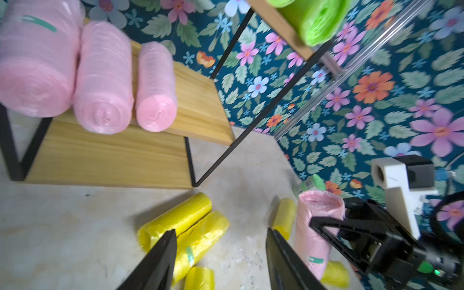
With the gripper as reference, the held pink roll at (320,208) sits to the right.
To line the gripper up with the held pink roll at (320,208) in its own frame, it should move 12.8 centimetres to the right and 7.9 centimetres down.
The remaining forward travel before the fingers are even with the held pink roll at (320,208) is 9.5 centimetres.
